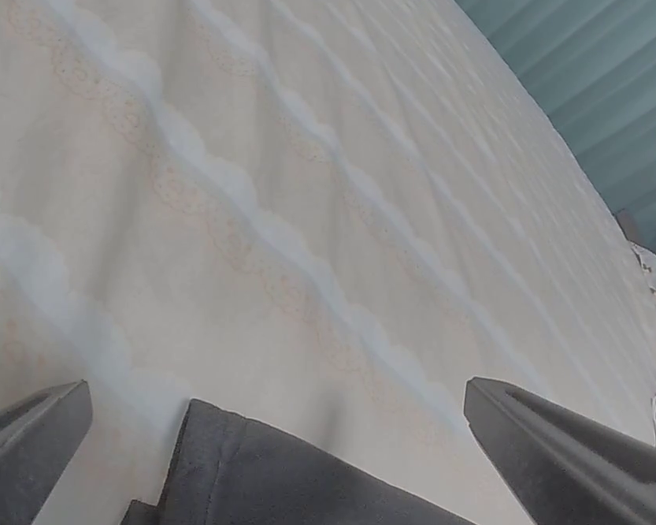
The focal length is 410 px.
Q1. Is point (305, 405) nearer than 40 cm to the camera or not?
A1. Yep.

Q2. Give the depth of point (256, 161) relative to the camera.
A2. 16.8 cm.

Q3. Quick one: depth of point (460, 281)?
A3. 25.5 cm.

